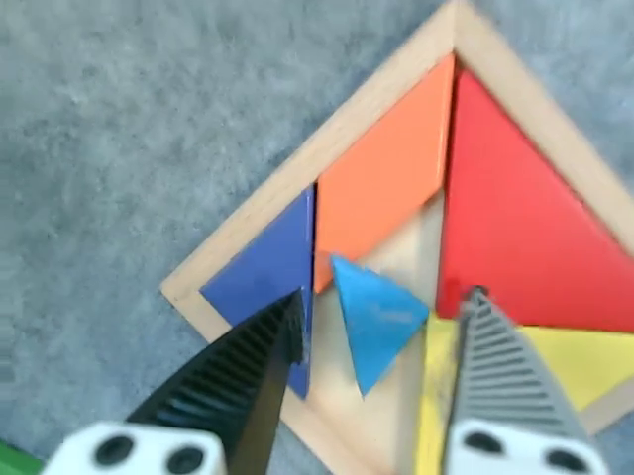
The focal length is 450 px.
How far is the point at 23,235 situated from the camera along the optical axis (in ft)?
0.514

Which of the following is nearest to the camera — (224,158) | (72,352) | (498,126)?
(498,126)

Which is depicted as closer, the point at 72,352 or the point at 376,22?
the point at 376,22

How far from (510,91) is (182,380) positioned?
106 millimetres

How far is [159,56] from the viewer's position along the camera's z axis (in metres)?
0.138

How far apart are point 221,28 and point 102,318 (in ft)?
0.346

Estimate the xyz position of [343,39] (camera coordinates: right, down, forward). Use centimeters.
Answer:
(0.8, -5.7, 12.9)

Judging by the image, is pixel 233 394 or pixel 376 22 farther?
pixel 376 22

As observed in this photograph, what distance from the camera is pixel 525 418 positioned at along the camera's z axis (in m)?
0.079

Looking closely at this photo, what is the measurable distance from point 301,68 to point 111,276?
95 millimetres

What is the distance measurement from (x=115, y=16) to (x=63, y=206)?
0.064m

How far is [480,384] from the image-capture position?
88mm

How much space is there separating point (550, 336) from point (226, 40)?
128 mm

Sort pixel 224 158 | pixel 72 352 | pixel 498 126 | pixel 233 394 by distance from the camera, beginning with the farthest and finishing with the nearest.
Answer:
pixel 72 352 → pixel 224 158 → pixel 498 126 → pixel 233 394

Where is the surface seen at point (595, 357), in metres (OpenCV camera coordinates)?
(0.080, 0.034, 0.128)

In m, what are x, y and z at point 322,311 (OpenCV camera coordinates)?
(0.002, 0.024, 0.144)

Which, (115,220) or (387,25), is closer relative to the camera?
(387,25)

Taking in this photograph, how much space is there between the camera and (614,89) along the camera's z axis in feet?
0.398

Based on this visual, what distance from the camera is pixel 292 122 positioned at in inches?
5.34

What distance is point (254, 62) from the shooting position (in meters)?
0.134

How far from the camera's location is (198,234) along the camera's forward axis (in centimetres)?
14.8

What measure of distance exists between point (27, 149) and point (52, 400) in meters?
0.092

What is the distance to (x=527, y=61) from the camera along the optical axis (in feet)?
0.403
